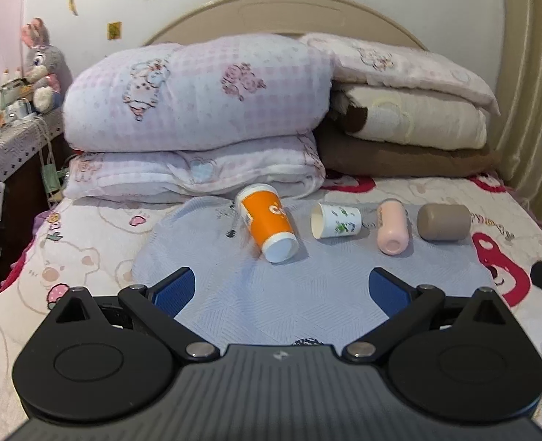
Is the small white cup at (x=336, y=221) more distant from the camera than 1000 millimetres?
No
what's the real distance the pale blue cloth at (x=305, y=291) to the orange paper cup at (x=268, y=221)
I need it in mm. Answer in a sentence.
The distance separating the pale blue cloth at (x=305, y=291) and the orange paper cup at (x=268, y=221) is roughly 132 millimetres.
Which is further off, the surface at (x=389, y=147) or the pink cup at (x=391, y=227)? Answer in a sentence.
Out of the surface at (x=389, y=147) and the pink cup at (x=391, y=227), the one further from the camera is the surface at (x=389, y=147).
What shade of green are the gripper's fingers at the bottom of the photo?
The gripper's fingers are not green but black.
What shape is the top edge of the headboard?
The top edge of the headboard is curved in an arch.
Quick check: how far is the pink cup at (x=391, y=227) from the taupe cup at (x=443, y=222) in mm? Answer in a sentence.
The distance from the pink cup at (x=391, y=227) to the taupe cup at (x=443, y=222) is 121 millimetres.
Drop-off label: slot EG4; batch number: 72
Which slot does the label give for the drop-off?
The label gives slot EG4 for the drop-off.
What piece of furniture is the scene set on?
The scene is set on a bed.
